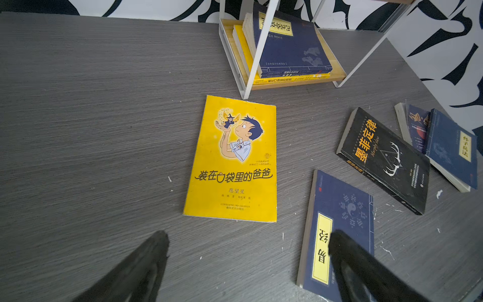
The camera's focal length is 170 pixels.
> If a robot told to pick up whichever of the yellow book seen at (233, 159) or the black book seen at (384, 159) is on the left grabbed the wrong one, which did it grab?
The black book
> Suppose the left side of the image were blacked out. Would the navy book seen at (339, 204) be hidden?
No
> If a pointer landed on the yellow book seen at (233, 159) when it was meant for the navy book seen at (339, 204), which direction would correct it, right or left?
Right
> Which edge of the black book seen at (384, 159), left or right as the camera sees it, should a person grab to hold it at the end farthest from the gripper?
Right
